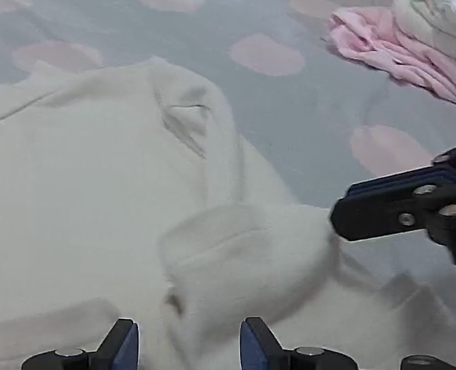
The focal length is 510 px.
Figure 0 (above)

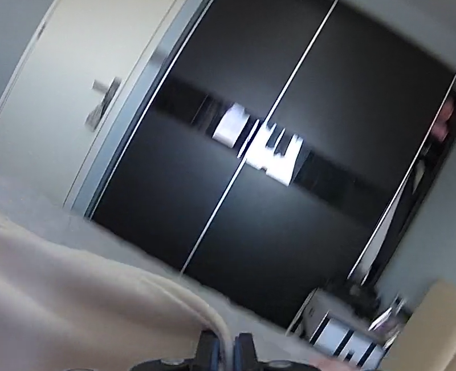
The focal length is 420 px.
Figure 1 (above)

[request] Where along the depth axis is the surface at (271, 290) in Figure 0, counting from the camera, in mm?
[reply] About 211 millimeters.
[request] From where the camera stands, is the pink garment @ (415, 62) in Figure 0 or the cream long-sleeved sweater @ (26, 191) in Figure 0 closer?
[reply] The cream long-sleeved sweater.
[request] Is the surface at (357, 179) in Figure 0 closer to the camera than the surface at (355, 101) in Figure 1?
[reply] Yes.
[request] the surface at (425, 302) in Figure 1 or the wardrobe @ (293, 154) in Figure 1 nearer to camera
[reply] The surface at (425, 302) in Figure 1.
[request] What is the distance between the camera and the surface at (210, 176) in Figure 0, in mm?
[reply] About 285 millimeters.
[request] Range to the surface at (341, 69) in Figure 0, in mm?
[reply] About 457 millimeters.
